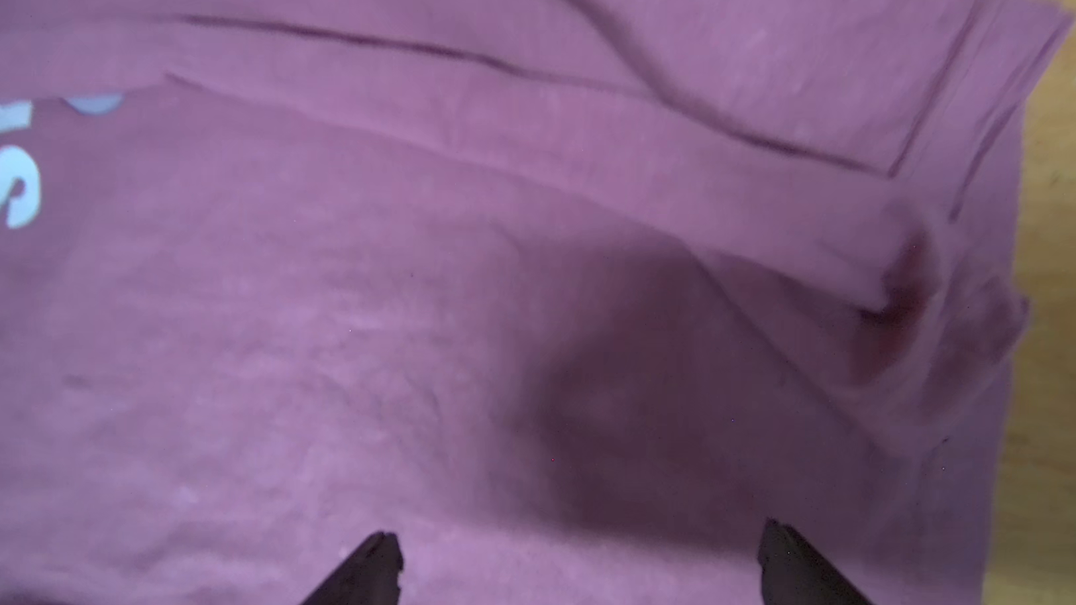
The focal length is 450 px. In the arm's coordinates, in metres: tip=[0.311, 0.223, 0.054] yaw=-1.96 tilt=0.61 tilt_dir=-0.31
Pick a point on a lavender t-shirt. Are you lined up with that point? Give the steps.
Lavender t-shirt: at (515, 250)
Where the gripper would land if lowered vertically: (575, 497)
Gap right in the picture ≈ -0.019 m
Gap up in the picture ≈ 0.072 m
Picture right, in the arm's axes = (cos(yaw), sin(yaw)) = (cos(-1.96), sin(-1.96)) = (-0.379, -0.925)
Picture up, in the arm's axes = (-sin(yaw), cos(yaw)) = (0.925, -0.379)
Move = gap right * picture right + gap up * picture up = -0.019 * (-0.379, -0.925) + 0.072 * (0.925, -0.379) = (0.074, -0.010) m
New position = tip + move = (0.311, 0.223) + (0.074, -0.010) = (0.385, 0.213) m
Distance to move = sqrt(0.074^2 + (-0.010)^2) = 0.075 m
Lined up (within 0.02 m)? 0.075 >= 0.02, so no
